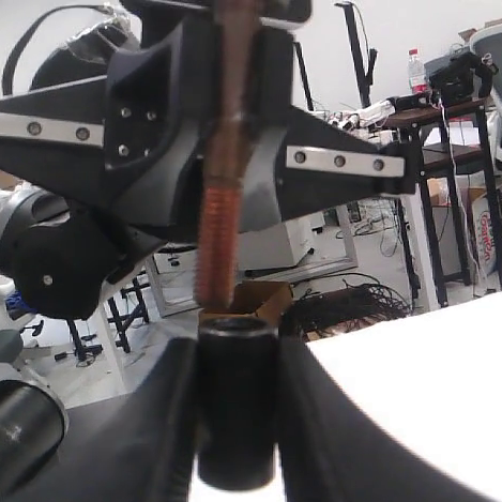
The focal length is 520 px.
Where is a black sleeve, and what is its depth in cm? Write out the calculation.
Location: (236, 401)
Edge pixels: (237, 317), (237, 490)
Apparent size = 490 − 317 = 173 px
Actual size ≈ 3.4 cm
Depth = focal length × actual size ÷ apparent size = 520 × 3.4 ÷ 173 = 10.2 cm
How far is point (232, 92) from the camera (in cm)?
11.4
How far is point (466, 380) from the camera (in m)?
0.536
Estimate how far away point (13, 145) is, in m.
0.177
